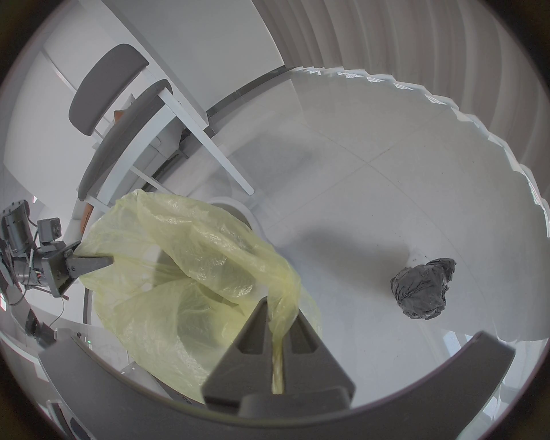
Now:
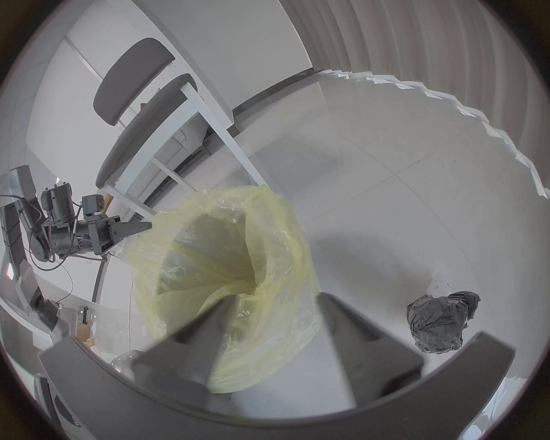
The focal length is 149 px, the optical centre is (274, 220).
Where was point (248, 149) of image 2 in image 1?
[225, 150]
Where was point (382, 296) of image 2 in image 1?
[365, 274]
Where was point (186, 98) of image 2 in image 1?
[163, 103]
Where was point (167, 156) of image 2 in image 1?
[144, 163]
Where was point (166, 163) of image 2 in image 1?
[144, 170]
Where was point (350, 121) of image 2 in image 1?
[323, 116]
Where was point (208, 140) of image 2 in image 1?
[183, 144]
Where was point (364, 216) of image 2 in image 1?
[341, 203]
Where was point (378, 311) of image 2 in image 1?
[363, 289]
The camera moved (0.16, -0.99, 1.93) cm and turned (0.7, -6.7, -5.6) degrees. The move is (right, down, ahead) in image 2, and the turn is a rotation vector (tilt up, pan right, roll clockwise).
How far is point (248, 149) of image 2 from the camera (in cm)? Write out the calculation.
Match in image 1: (225, 150)
Lens distortion: too large to triangulate
Depth by eye ≈ 84.3 cm
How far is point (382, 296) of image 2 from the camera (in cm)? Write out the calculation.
Match in image 1: (365, 274)
Lens distortion: too large to triangulate
Depth by eye ≈ 24.3 cm
